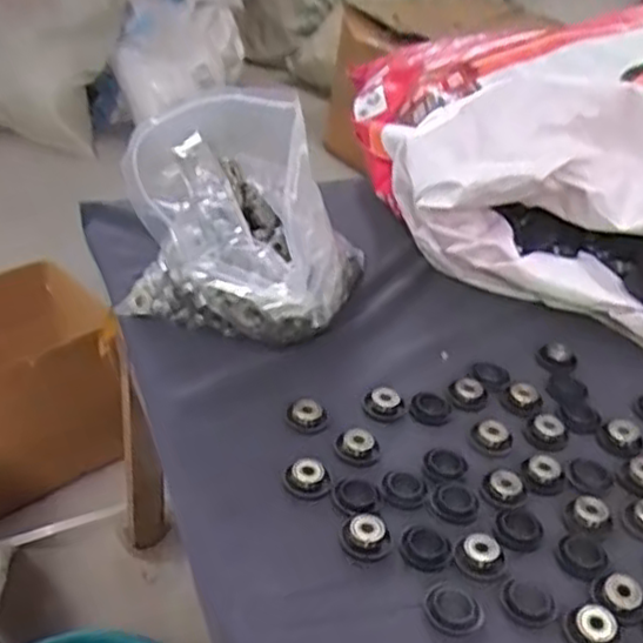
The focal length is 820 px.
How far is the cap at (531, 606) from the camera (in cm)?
49.8
